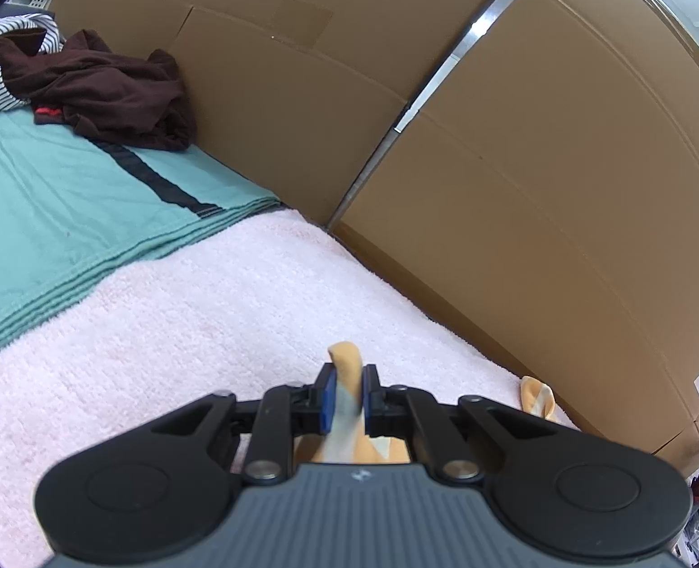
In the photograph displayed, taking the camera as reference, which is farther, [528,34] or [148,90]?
[148,90]

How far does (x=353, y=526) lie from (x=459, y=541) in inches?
0.68

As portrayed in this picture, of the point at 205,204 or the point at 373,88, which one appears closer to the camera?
the point at 205,204

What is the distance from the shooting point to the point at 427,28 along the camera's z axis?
0.280 m

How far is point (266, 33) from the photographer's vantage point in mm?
313

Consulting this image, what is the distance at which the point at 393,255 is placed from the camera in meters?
0.354

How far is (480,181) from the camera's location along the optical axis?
0.299 metres

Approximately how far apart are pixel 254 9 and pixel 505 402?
52.6 centimetres

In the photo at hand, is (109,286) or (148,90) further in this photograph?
(148,90)

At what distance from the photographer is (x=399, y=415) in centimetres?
9.4

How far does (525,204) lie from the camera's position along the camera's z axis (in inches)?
11.55

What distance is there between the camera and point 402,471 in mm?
59

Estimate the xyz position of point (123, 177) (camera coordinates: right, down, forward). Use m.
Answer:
(-0.194, -0.091, 0.230)

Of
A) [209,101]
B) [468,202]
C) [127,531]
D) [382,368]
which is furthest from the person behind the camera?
[209,101]

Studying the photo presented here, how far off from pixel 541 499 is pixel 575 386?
0.412 m

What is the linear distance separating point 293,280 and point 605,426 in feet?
1.587

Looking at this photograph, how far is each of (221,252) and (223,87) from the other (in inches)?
10.30

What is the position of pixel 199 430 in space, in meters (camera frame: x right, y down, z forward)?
(-0.035, 0.034, 0.068)

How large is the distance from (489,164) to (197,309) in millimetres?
279

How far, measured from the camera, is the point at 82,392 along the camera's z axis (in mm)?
93

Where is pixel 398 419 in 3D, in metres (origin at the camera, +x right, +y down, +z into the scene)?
(0.014, 0.040, 0.094)

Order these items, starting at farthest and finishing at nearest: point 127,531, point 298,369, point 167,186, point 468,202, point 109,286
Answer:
1. point 468,202
2. point 167,186
3. point 298,369
4. point 109,286
5. point 127,531

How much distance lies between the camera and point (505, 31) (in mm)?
236
